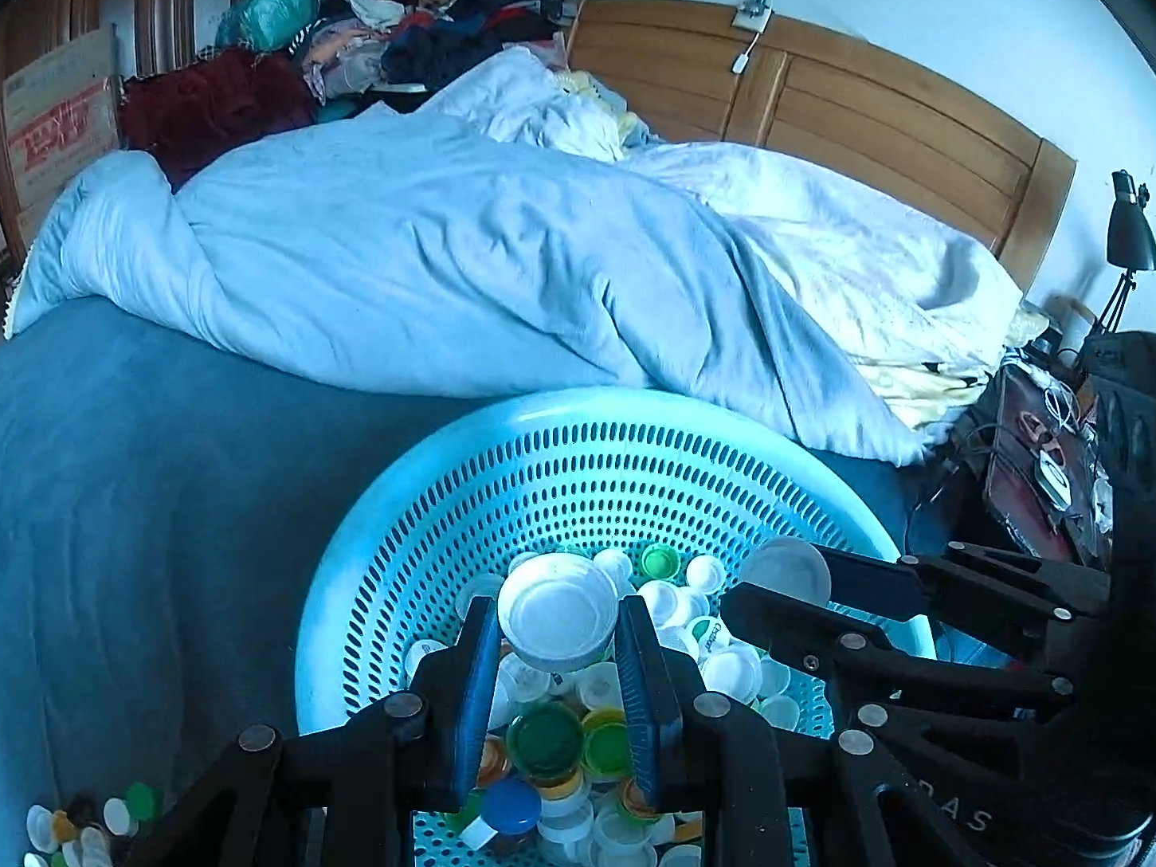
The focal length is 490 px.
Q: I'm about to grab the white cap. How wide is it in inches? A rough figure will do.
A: Looks like 1 inch.
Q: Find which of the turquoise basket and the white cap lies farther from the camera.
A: The farther one is the turquoise basket.
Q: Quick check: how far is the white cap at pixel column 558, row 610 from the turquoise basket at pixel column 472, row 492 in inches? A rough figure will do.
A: Straight line: 8 inches.
